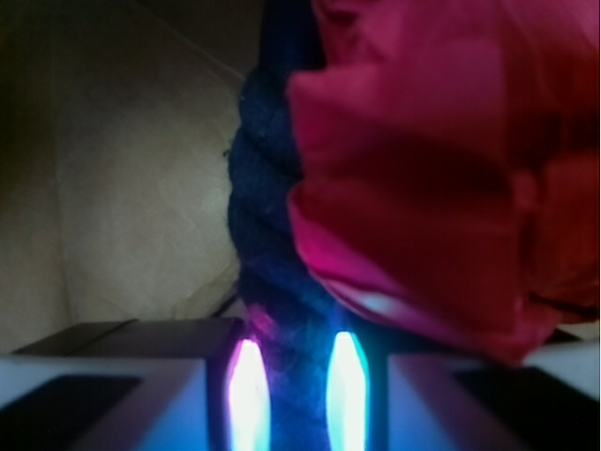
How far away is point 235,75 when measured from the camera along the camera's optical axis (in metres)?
0.064

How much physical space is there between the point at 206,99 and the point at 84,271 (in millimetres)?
45

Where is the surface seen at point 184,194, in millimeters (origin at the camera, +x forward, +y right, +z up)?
(63, -21, 7)

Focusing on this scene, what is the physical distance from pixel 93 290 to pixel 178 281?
0.019 m

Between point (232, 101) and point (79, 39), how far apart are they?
4.0 cm

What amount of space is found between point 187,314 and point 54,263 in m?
0.031

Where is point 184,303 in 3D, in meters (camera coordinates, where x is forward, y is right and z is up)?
(0.063, -0.021, -0.015)

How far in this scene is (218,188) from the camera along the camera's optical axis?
0.208ft

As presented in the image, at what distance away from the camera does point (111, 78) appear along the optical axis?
0.213 ft

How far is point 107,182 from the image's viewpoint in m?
0.064

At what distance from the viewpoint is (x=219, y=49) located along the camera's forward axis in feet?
0.211

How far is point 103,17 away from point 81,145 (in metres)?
0.031

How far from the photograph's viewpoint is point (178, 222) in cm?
6.3

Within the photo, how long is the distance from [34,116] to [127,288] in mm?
45

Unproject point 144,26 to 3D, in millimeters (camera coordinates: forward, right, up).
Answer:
(65, -31, 45)

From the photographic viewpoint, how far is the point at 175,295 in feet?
0.206

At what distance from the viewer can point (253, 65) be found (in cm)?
6.4

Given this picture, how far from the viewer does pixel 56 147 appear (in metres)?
0.065
